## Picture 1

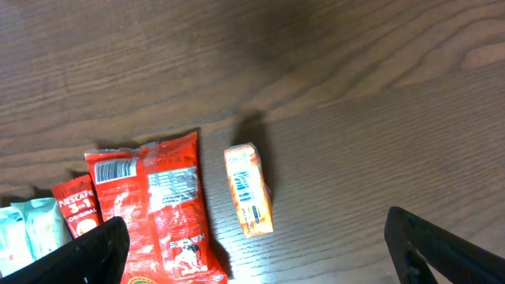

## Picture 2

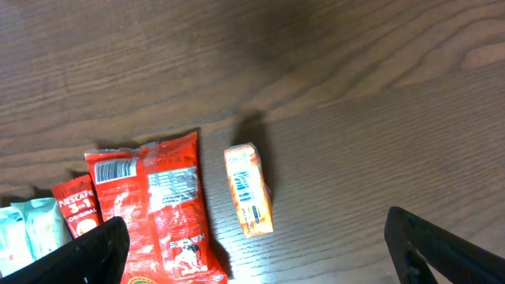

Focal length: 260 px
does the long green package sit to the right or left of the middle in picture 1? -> left
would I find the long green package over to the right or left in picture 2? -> left
